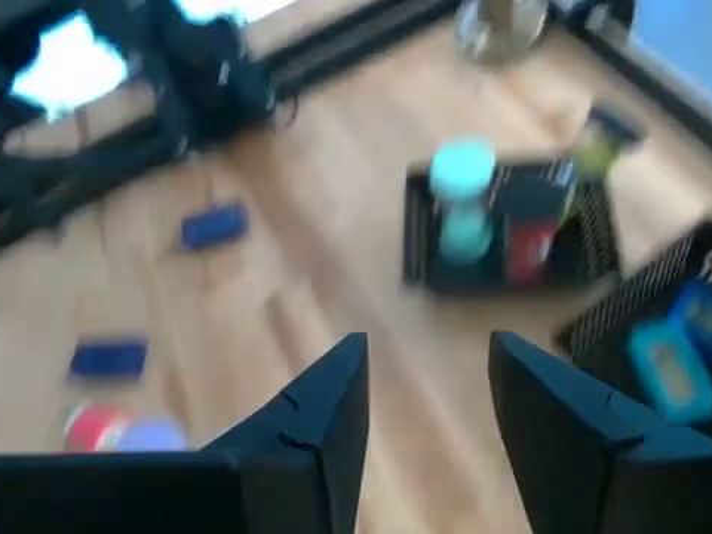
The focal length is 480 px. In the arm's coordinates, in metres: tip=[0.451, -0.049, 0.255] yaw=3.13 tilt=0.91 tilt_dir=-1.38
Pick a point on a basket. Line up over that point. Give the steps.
Basket: pixel (493, 278)
Spot straight below the gripper: (500, 477)
Offset right in the picture ≈ 0.010 m
Offset up in the picture ≈ 0.143 m
Picture right, in the arm's axes = (cos(yaw), sin(yaw)) = (cos(3.13), sin(3.13)) = (-1.000, 0.012)
Picture up, in the arm's axes = (-sin(yaw), cos(yaw)) = (-0.012, -1.000)
Move = offset right * picture right + offset up * picture up = 0.010 * (-1.000, 0.012) + 0.143 * (-0.012, -1.000) = (-0.012, -0.143) m
New position = tip + move = (0.451, -0.049) + (-0.012, -0.143) = (0.439, -0.192) m
Distance to move = sqrt((-0.012)^2 + (-0.143)^2) = 0.144 m
Lined up already (within 0.02 m)? 0.144 >= 0.02, so no
